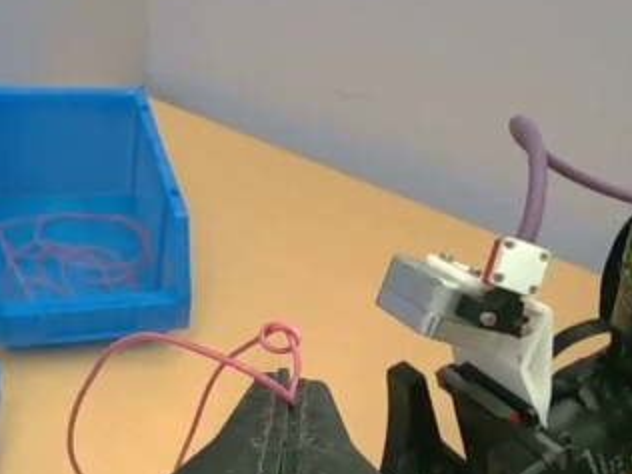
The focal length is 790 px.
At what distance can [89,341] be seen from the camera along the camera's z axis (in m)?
0.63

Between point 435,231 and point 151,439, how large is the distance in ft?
1.36

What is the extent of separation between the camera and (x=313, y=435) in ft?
0.35

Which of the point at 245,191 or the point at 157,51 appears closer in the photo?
the point at 245,191

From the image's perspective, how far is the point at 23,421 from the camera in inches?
21.96

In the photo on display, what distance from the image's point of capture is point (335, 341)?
68.7 cm

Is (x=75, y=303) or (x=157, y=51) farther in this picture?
(x=157, y=51)

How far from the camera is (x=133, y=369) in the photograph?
0.62 m

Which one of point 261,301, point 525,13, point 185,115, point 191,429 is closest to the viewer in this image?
point 191,429

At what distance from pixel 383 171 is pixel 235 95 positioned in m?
0.20

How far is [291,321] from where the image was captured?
2.292 ft

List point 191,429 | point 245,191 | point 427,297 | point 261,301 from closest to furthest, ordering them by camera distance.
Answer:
point 427,297, point 191,429, point 261,301, point 245,191

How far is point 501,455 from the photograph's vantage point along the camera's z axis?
0.29m

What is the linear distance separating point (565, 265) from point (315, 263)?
0.28m

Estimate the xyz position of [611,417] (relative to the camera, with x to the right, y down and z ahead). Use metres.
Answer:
(0.123, 0.075, 0.319)

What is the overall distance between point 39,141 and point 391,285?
0.52 meters

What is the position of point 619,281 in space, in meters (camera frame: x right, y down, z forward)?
(0.121, 0.018, 0.311)

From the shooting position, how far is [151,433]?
570mm

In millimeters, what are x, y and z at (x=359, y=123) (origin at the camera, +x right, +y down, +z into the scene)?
(50, -130, 918)

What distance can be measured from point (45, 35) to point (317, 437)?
77.1 cm

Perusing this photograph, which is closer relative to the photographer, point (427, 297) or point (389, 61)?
point (427, 297)

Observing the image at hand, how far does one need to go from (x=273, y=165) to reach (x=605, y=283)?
61.0 cm

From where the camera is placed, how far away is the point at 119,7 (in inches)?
35.26
